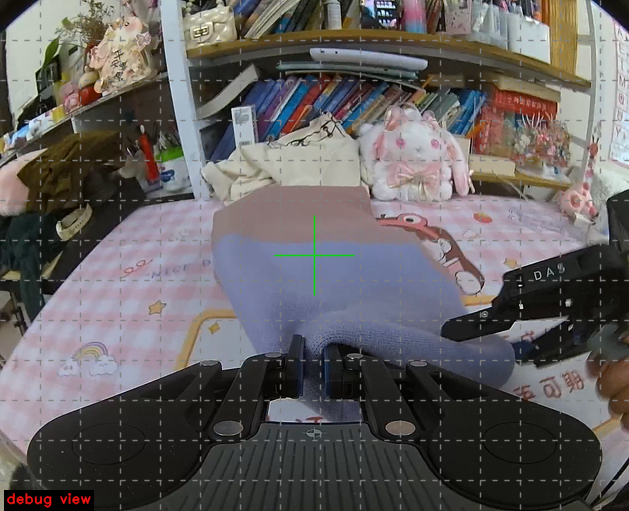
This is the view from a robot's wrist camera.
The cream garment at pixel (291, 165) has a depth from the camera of 20.9 inches.
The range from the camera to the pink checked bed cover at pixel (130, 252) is 17.7 inches.
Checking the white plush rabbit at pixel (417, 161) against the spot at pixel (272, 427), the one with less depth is the spot at pixel (272, 427).
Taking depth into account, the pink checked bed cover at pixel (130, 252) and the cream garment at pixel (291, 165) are 13.4 inches apart.
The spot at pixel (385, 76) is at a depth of 18.5 inches.
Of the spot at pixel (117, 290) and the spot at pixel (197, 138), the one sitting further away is the spot at pixel (197, 138).
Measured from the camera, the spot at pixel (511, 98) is 18.7 inches away.
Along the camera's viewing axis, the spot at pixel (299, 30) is 17.7 inches out.
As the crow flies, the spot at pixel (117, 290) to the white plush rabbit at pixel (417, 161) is 20.8 inches.
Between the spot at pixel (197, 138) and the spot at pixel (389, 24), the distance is 17.8 inches.
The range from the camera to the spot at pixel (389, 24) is 15.9 inches.
